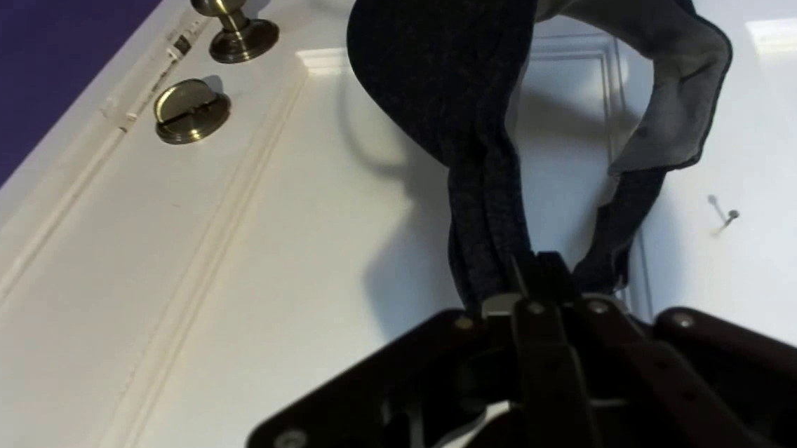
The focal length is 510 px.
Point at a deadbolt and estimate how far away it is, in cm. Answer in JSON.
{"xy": [191, 107], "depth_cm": 43.3}
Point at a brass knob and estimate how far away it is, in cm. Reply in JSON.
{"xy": [245, 39], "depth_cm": 49.8}
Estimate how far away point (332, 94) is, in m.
0.464
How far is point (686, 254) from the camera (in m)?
0.295
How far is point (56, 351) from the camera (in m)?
0.320
